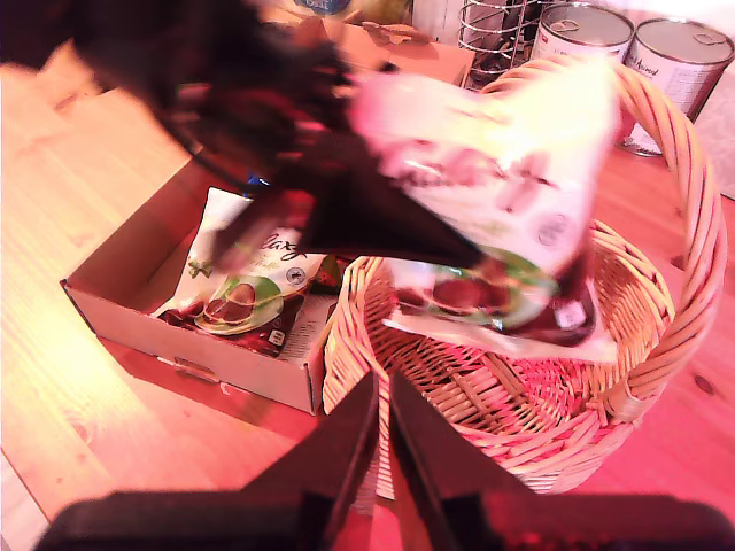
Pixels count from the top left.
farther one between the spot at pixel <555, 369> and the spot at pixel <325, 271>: the spot at pixel <325, 271>
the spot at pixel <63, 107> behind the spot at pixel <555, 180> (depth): 425 mm
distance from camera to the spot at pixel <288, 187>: 216 mm
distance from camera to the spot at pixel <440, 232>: 229 mm
